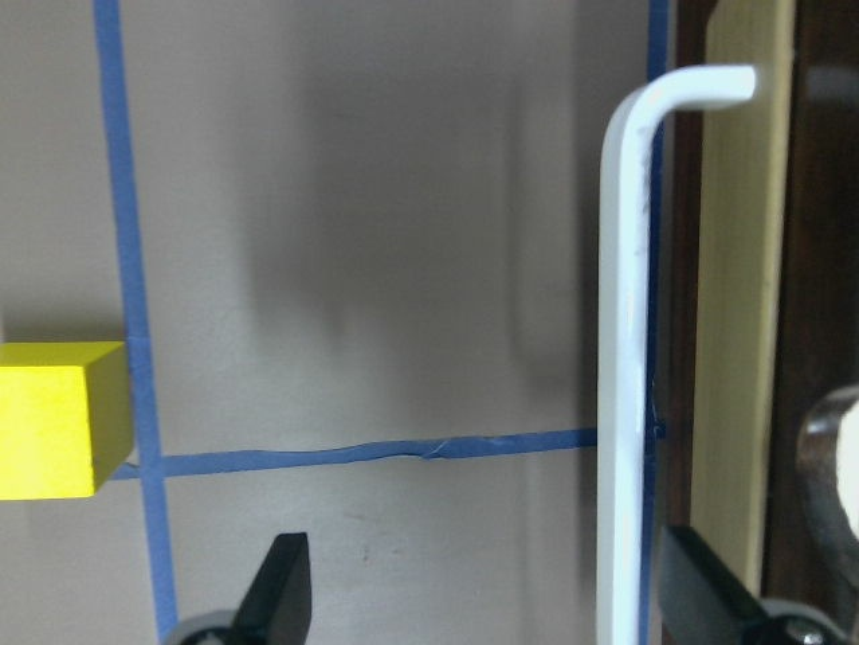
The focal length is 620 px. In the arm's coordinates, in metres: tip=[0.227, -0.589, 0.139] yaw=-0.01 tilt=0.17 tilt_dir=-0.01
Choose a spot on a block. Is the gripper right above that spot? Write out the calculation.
Block: pixel (67, 430)
Spot straight below the gripper: (411, 411)
Gap right in the picture: about -0.134 m
Gap up in the picture: about 0.014 m, ignoring height (the point only appears below the landing spot because of the viewpoint)
Picture right, in the arm's axes = (cos(yaw), sin(yaw)) = (cos(-0.01), sin(-0.01)) = (1.000, -0.010)
Picture up, in the arm's axes = (-sin(yaw), cos(yaw)) = (0.010, 1.000)
Move = gap right * picture right + gap up * picture up = -0.134 * (1.000, -0.010) + 0.014 * (0.010, 1.000) = (-0.134, 0.015) m
Goal = tip + move = (0.227, -0.589) + (-0.134, 0.015) = (0.093, -0.574) m
Distance to move = sqrt((-0.134)^2 + 0.015^2) = 0.135 m
Lined up (within 0.02 m)? 0.135 >= 0.02, so no
